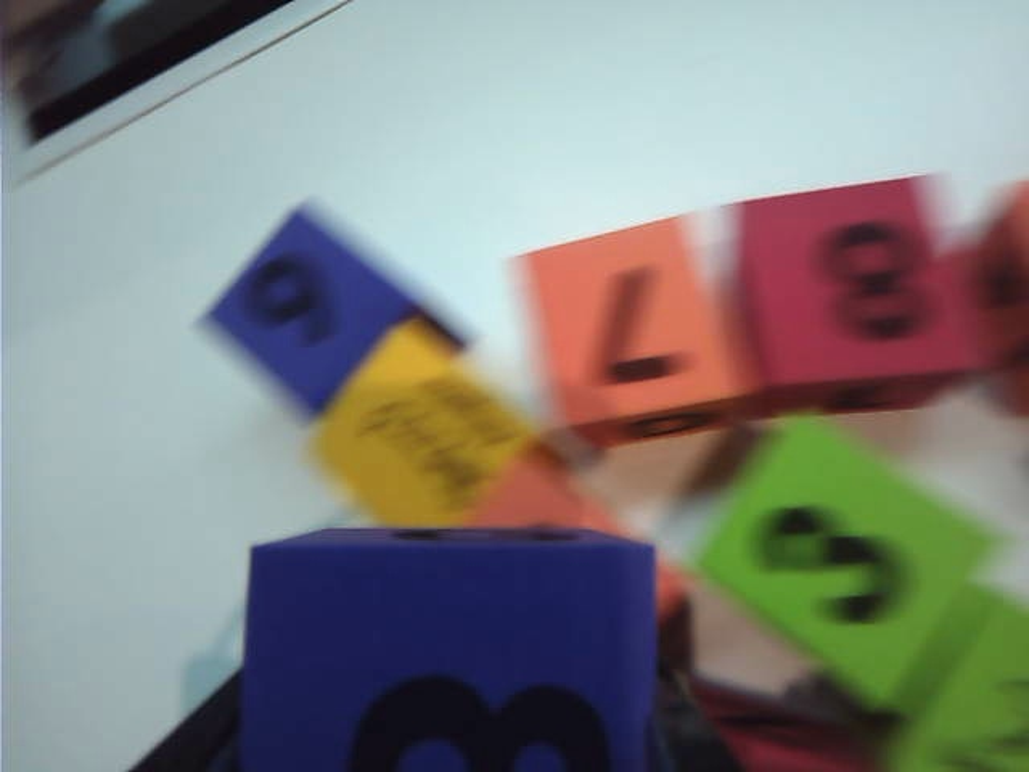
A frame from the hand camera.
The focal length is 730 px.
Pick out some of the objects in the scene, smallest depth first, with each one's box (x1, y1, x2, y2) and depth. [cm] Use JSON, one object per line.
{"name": "green cube", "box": [889, 598, 1029, 772], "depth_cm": 15.3}
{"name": "green cube", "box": [699, 417, 994, 711], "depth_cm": 16.4}
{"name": "orange cube", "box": [526, 217, 748, 446], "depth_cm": 18.6}
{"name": "yellow cube", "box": [312, 318, 535, 526], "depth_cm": 19.4}

